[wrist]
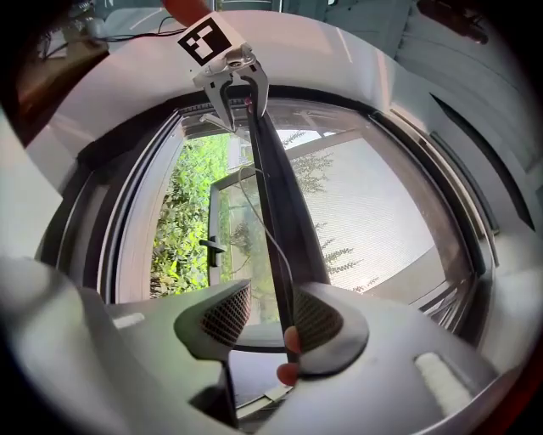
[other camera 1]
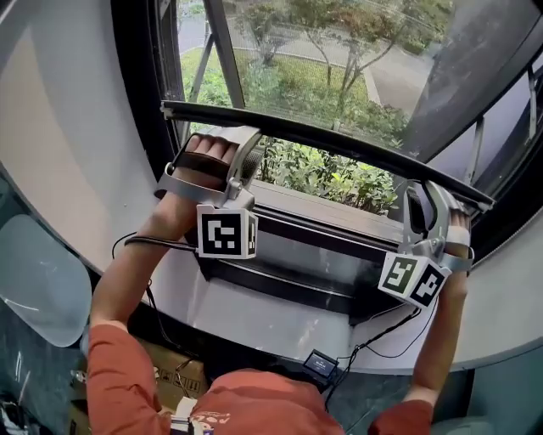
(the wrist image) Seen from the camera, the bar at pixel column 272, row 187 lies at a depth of 13.8 cm.
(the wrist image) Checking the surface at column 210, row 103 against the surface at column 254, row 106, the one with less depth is the surface at column 254, row 106.
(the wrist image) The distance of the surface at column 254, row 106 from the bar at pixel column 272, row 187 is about 18.4 cm.
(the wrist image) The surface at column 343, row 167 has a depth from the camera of 43.2 cm.
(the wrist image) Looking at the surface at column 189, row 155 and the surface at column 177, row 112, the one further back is the surface at column 189, row 155.
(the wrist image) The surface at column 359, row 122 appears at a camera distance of 40.4 cm.
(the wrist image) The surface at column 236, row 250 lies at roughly 47.7 cm from the camera.
